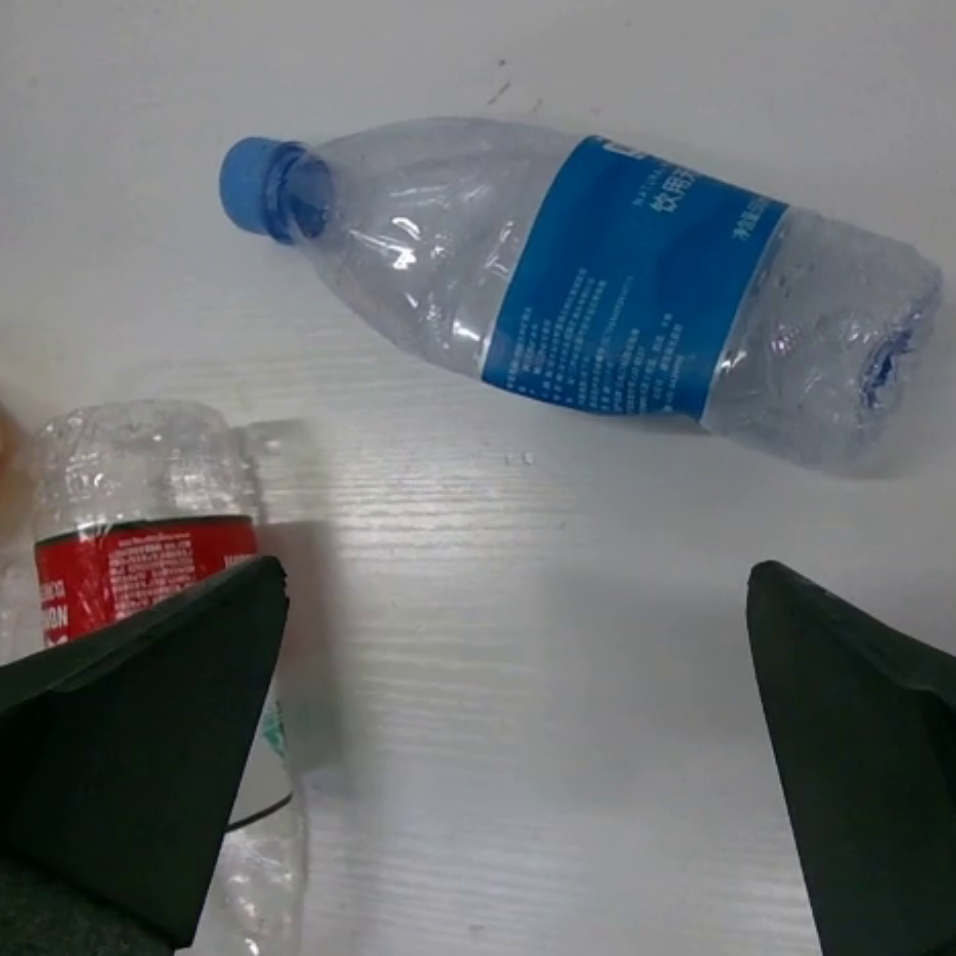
The red label lies roughly 0.138 meters from the fingertips.
